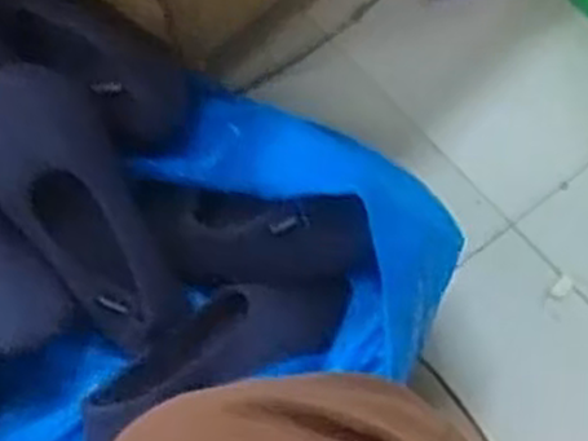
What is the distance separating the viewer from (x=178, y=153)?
86.5 cm

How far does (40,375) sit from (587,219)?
495 mm

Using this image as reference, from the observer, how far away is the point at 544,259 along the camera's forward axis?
2.935 feet

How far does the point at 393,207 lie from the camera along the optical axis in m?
0.679

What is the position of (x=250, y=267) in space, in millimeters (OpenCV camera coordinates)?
(-35, 37, 821)

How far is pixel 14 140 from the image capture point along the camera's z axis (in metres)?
0.826

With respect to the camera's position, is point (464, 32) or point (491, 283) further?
point (464, 32)

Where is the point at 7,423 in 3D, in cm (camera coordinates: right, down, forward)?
(-23.5, 16.7, 85.9)

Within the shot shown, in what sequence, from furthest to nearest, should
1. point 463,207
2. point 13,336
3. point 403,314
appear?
point 463,207 → point 13,336 → point 403,314

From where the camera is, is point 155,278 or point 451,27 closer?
point 155,278

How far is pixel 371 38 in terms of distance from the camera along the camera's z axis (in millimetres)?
1008

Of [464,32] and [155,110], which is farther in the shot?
[464,32]

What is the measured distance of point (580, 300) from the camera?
870 millimetres

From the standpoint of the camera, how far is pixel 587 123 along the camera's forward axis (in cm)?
95.4

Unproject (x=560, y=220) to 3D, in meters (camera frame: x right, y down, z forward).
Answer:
(0.239, 0.000, 0.911)

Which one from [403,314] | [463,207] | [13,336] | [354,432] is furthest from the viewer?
[463,207]

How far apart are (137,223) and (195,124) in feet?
0.311

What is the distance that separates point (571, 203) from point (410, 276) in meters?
0.323

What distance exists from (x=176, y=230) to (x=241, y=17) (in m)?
0.215

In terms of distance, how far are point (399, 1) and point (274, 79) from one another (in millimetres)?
153

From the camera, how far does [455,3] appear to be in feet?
3.346

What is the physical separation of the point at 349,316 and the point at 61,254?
245mm

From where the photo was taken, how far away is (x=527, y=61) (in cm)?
99.1
